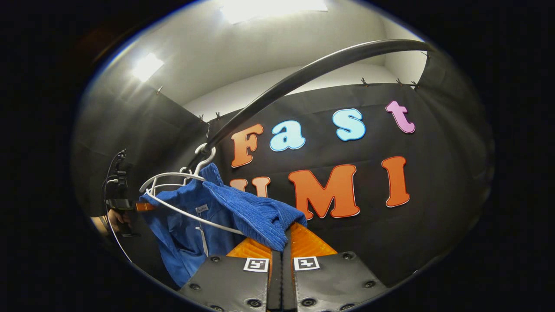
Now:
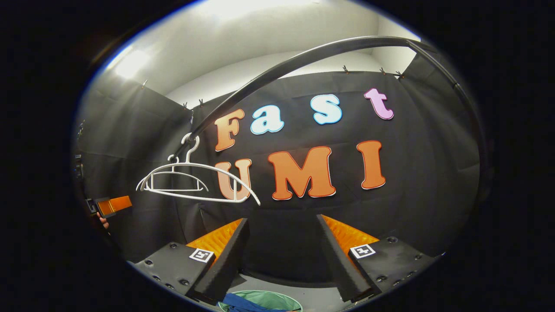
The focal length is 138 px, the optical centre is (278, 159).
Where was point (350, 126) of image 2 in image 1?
[374, 142]
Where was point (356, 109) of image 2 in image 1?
[379, 124]
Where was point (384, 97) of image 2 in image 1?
[404, 109]
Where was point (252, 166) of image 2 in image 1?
[270, 185]
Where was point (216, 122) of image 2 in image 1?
[232, 137]
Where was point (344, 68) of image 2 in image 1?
[363, 81]
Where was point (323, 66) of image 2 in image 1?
[341, 79]
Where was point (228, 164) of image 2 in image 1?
[244, 182]
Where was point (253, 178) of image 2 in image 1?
[272, 197]
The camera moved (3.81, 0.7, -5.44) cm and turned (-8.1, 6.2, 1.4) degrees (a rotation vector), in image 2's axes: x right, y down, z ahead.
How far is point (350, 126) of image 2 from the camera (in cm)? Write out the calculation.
Same point in image 1: (374, 142)
Lens distortion: too large to triangulate
Depth ≈ 75.2 cm
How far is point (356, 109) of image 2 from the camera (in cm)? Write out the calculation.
Same point in image 1: (379, 124)
Lens distortion: too large to triangulate
Depth ≈ 75.8 cm
